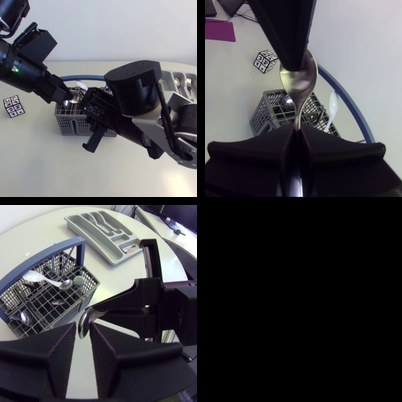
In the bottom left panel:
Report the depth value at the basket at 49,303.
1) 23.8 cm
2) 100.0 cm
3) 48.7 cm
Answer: 1
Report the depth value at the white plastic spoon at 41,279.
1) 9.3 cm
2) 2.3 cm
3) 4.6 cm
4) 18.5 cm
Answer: 4
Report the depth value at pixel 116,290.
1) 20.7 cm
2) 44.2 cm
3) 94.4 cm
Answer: 2
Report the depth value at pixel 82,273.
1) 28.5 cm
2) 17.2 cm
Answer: 1
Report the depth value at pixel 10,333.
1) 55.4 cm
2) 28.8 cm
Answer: 2
